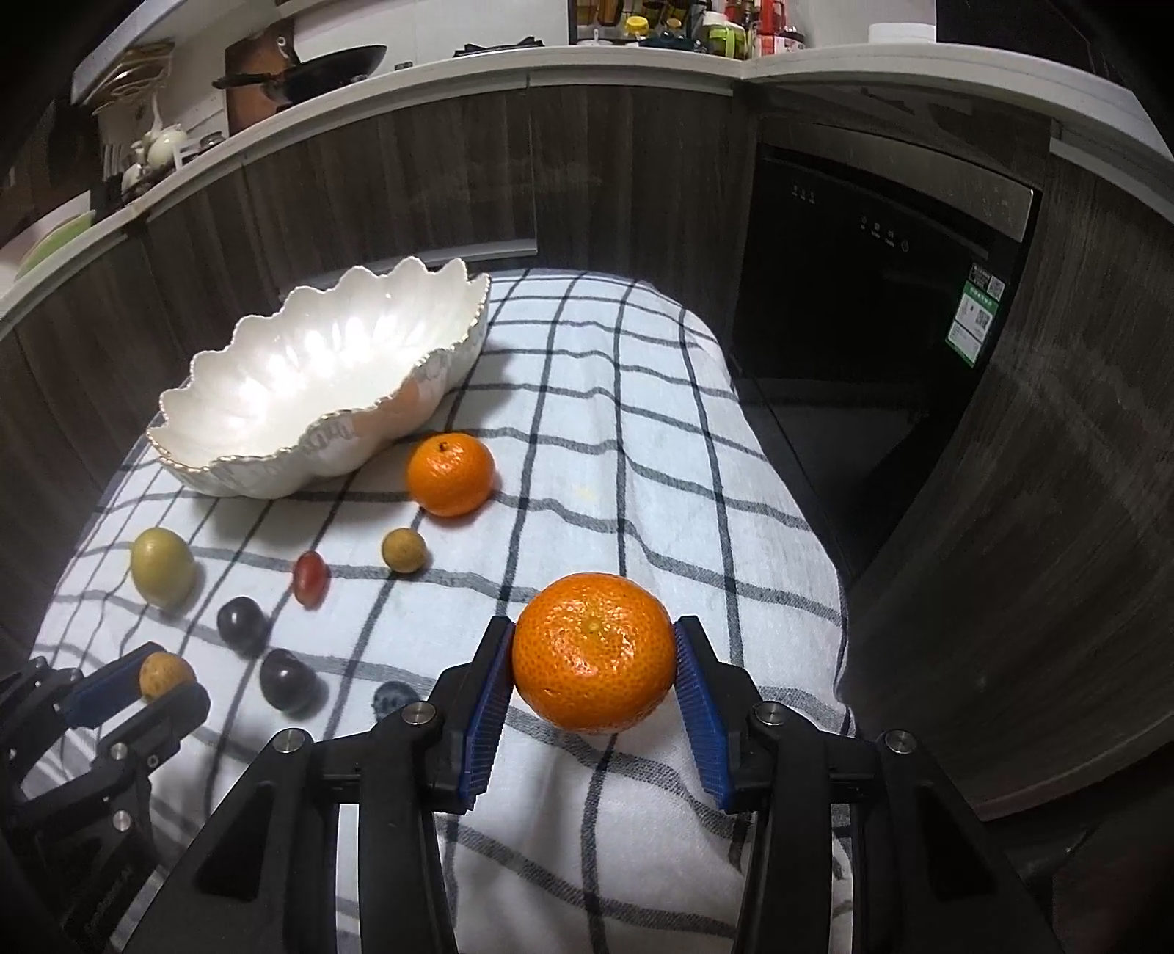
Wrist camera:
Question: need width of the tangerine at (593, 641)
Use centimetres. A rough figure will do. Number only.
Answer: 4

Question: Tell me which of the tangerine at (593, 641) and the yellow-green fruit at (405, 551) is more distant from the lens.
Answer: yellow-green fruit

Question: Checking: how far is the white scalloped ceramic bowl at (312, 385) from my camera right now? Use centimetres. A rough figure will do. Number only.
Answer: 33

